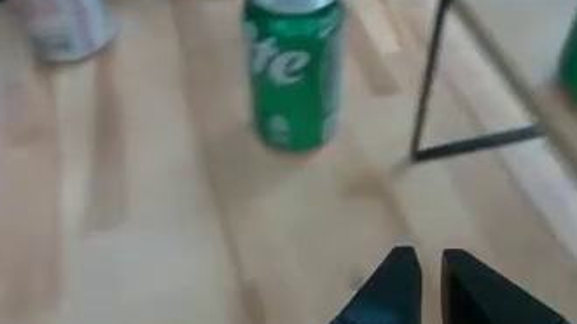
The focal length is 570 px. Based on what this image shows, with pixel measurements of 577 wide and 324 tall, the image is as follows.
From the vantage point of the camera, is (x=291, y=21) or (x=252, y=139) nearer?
(x=291, y=21)

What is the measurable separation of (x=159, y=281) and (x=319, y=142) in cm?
14.5

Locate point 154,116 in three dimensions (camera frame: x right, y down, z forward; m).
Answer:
(-0.100, -0.035, 0.466)

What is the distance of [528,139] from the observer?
440mm

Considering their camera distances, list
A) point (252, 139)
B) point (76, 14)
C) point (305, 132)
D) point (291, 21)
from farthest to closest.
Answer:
point (76, 14), point (252, 139), point (305, 132), point (291, 21)

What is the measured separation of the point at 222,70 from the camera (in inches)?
19.74

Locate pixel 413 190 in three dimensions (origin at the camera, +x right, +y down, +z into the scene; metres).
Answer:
(0.091, 0.020, 0.406)

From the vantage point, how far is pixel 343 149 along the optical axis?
17.15 inches

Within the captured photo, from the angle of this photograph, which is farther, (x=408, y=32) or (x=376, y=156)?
(x=408, y=32)

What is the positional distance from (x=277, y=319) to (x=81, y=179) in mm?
177

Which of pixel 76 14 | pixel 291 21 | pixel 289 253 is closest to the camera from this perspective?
pixel 291 21

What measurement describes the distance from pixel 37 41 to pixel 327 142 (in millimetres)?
244

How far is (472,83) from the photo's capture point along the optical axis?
49.0cm

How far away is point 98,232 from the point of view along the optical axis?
39.3 cm

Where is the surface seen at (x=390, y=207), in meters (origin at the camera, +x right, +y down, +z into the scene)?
(0.073, 0.032, 0.397)

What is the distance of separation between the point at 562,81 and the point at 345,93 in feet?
0.778

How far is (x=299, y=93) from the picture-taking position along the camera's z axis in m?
0.381

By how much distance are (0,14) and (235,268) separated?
0.351m

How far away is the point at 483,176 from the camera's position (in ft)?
1.359

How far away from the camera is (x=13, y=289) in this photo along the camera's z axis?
0.366 meters

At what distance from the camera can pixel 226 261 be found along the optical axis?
0.372m

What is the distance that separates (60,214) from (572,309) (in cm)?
34.0

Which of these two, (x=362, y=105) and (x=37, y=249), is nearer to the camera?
(x=37, y=249)
